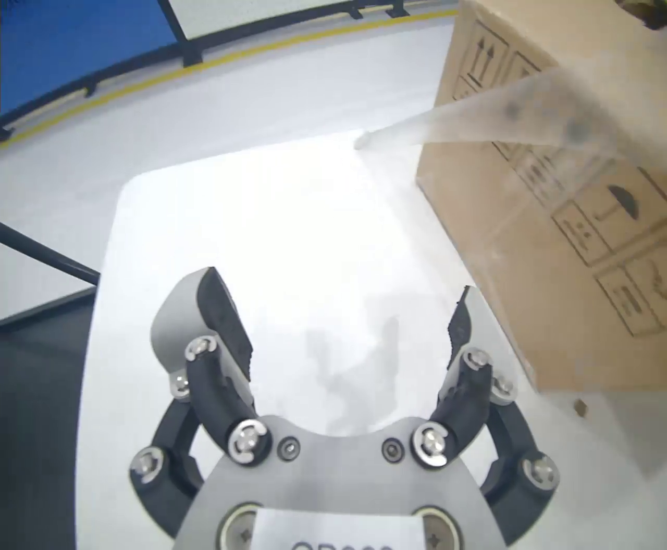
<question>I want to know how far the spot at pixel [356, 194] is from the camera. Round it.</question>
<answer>Roughly 28 cm from the viewpoint.</answer>
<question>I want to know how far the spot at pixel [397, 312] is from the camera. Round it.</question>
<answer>Roughly 23 cm from the viewpoint.</answer>
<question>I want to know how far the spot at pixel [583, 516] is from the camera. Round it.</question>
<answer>Roughly 16 cm from the viewpoint.</answer>
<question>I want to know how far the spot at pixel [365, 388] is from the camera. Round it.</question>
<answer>Roughly 20 cm from the viewpoint.</answer>
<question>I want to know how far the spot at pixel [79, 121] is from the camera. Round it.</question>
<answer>Roughly 140 cm from the viewpoint.</answer>
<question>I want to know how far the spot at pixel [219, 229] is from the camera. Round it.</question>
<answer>Roughly 27 cm from the viewpoint.</answer>
